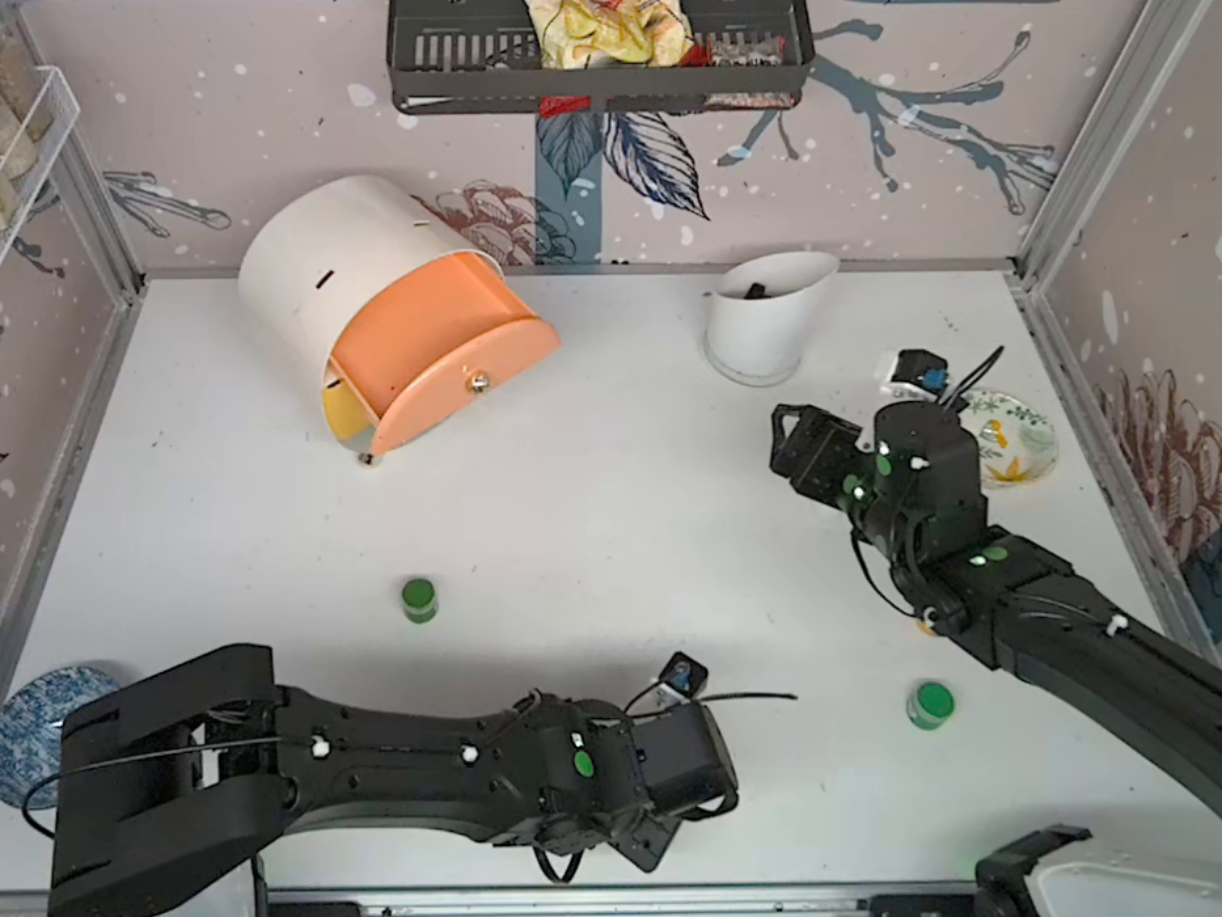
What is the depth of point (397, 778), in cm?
48.8
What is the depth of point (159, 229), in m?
1.216
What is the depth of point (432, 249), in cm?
92.4
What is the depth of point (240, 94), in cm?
108.5
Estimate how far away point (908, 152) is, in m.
1.176
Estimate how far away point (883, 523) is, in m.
0.700
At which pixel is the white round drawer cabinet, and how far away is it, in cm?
(317, 250), 94.7 cm
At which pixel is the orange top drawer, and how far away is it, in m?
(422, 343), 0.906 m
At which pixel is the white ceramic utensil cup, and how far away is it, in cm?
(757, 315), 106.2 cm
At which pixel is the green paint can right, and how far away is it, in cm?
(931, 704), 84.3 cm
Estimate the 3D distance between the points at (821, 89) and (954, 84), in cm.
15.4
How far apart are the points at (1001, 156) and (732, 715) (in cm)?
77.1
